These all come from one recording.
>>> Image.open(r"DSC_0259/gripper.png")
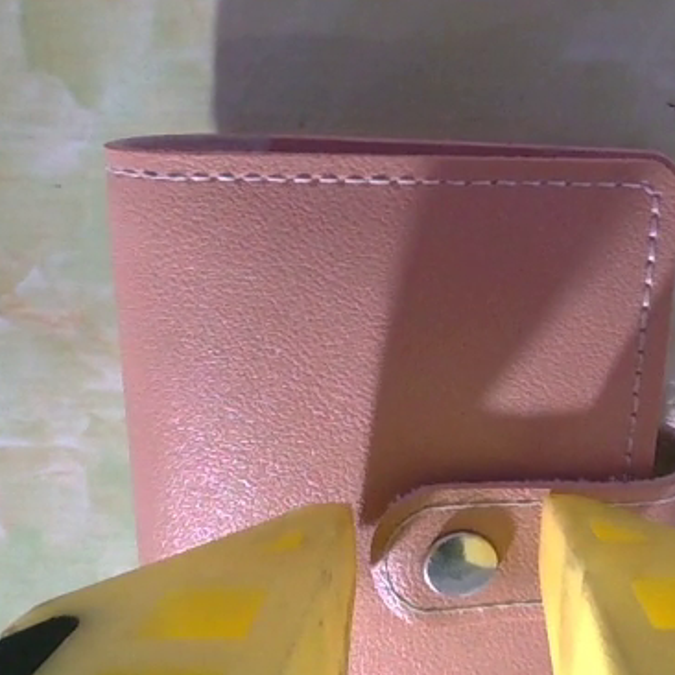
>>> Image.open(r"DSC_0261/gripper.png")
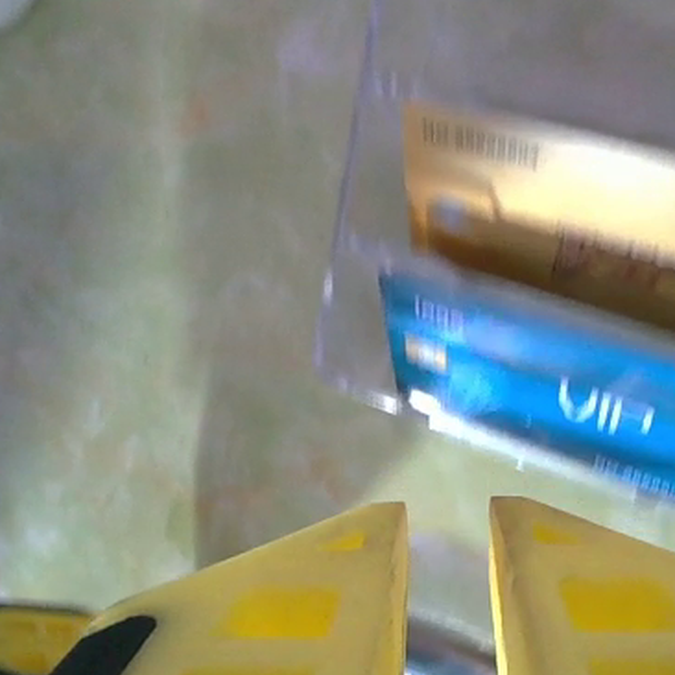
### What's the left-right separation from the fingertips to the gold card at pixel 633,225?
Maybe 0.036 metres right.

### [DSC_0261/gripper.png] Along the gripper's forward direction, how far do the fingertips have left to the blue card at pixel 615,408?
Around 0.058 metres to go.

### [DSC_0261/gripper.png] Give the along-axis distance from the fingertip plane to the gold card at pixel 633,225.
0.059 metres ahead.

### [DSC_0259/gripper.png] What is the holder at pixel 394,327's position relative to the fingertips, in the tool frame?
Travel 0.007 metres left, 0.027 metres up and 0.007 metres forward.

